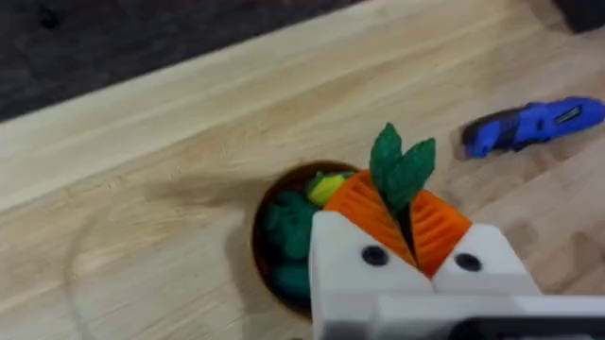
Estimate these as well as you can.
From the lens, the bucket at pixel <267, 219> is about 29.7cm away.
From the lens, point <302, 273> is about 29.6cm away.
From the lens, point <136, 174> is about 36.7cm away.
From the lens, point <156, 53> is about 122.7cm away.
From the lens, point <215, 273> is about 35.9cm away.
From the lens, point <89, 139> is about 36.6cm away.
